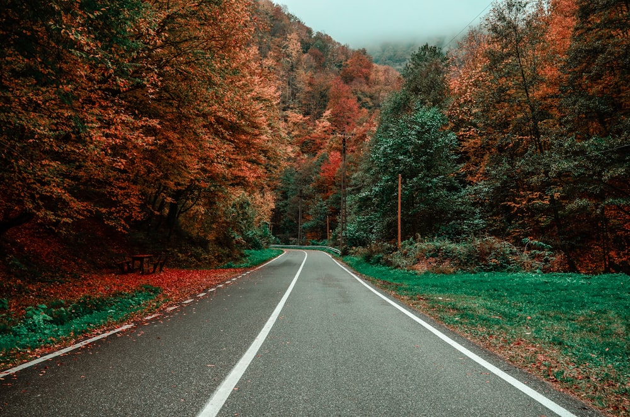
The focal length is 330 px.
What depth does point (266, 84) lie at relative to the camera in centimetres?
1736

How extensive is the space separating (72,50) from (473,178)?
26288mm

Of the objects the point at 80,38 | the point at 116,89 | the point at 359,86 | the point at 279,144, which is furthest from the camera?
the point at 359,86

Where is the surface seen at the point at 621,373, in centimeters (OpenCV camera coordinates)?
(365, 196, 393)

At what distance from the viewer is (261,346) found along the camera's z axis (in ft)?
15.3

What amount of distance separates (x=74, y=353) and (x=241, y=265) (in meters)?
16.8

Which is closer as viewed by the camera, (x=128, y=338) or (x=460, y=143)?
(x=128, y=338)

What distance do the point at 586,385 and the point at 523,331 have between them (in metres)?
2.35

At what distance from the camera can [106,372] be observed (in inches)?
145

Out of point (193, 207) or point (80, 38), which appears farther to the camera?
point (193, 207)

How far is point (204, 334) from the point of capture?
5.26 metres

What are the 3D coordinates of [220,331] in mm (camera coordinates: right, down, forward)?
(-1558, 2023, 5434)

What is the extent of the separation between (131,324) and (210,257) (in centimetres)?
1504

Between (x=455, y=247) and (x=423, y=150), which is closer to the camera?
(x=455, y=247)

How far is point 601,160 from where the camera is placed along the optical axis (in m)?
14.2

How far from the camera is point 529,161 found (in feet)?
57.6

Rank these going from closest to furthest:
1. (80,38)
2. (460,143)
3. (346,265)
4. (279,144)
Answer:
(80,38)
(279,144)
(346,265)
(460,143)

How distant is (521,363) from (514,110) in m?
20.4

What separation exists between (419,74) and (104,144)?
3416 cm

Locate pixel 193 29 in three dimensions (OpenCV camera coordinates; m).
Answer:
(-3.51, -5.17, 9.53)

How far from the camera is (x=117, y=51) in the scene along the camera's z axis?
6.80 metres

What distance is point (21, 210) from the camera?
9.04 metres

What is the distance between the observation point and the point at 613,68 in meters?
14.8
